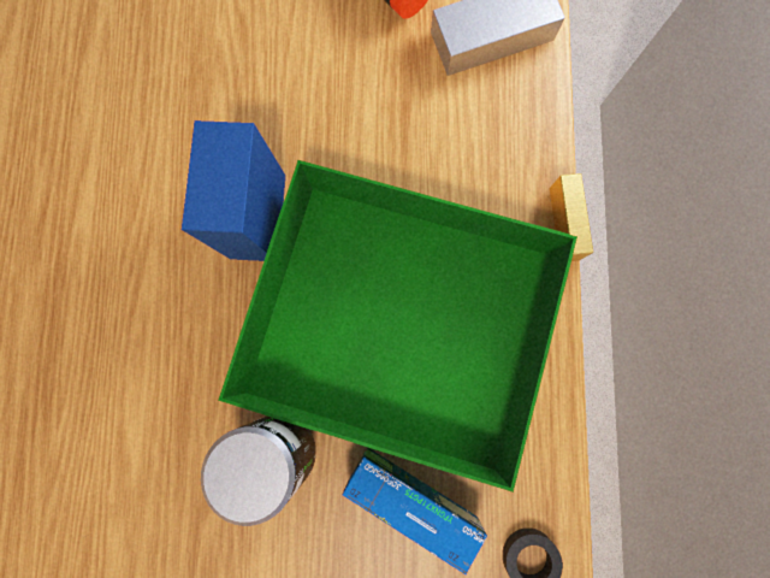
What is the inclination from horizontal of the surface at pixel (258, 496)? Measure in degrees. 0°
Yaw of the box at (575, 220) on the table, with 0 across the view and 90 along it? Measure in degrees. 85°
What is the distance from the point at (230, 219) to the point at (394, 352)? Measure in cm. 20.4 cm
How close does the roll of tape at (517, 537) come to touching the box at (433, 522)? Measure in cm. 3.3 cm
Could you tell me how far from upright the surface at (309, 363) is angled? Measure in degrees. 90°
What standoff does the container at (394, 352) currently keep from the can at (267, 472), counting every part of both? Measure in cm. 0.5 cm
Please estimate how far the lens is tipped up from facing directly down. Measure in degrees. 8°
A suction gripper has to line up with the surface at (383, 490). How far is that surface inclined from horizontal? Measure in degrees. 0°
